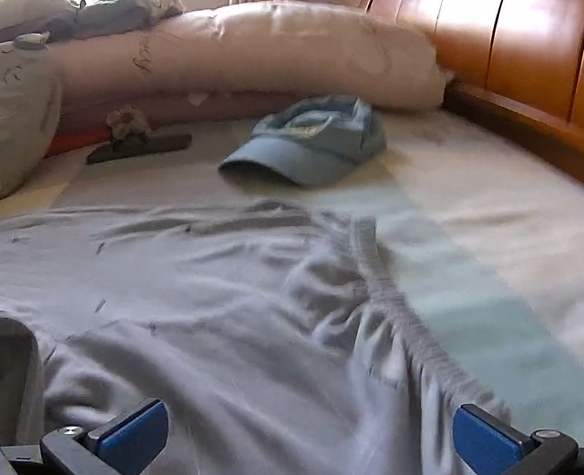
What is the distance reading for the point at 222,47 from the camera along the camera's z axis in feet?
2.410

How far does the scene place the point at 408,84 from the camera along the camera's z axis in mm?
808

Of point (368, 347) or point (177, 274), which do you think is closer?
point (368, 347)

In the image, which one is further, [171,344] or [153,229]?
[153,229]

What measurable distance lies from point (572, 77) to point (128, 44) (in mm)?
756

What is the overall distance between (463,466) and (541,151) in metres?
0.667

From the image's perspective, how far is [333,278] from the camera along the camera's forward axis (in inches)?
12.02

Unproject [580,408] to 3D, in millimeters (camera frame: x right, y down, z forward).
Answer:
(171, 95, 207)

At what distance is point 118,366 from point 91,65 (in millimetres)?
628

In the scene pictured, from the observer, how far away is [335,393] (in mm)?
220

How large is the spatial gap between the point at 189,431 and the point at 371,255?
0.662ft

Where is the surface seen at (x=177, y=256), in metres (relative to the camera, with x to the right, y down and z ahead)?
(-0.093, 0.014, 0.353)

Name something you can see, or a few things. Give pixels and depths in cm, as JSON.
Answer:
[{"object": "blue cap", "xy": [310, 140], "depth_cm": 54.4}, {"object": "elastic waistband", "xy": [399, 310], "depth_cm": 27.5}]

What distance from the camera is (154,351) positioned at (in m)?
0.242

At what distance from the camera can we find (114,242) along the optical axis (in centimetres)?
37.9

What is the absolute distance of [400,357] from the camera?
0.749 feet

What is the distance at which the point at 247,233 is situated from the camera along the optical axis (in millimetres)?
392
